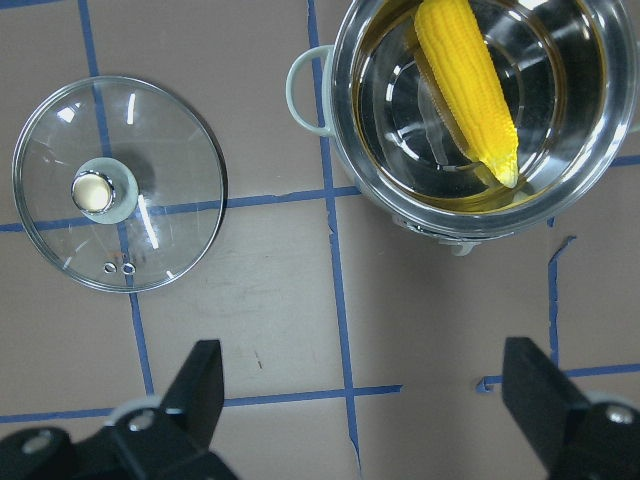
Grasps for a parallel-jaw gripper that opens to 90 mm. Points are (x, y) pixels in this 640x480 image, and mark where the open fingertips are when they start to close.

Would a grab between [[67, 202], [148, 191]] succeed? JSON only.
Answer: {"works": true}

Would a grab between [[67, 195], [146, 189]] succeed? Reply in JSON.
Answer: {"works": true}

